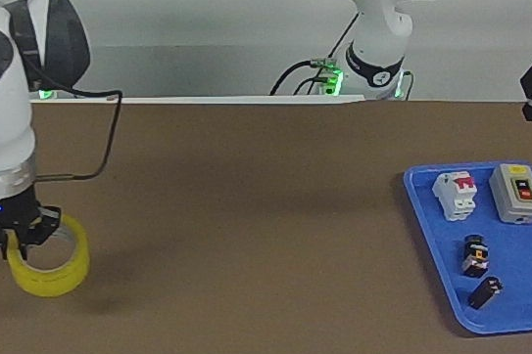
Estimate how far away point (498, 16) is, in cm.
185.1
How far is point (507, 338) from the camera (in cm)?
94.2
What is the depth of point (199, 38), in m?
1.874
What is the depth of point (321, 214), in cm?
108.9
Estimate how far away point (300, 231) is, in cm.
106.7
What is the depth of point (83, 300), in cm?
97.5
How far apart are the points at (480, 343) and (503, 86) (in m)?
1.463
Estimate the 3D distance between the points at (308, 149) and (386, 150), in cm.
15.1
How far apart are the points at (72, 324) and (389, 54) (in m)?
0.850
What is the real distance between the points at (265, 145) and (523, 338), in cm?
56.0
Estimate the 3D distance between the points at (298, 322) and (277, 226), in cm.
18.8
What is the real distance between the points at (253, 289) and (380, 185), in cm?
33.6
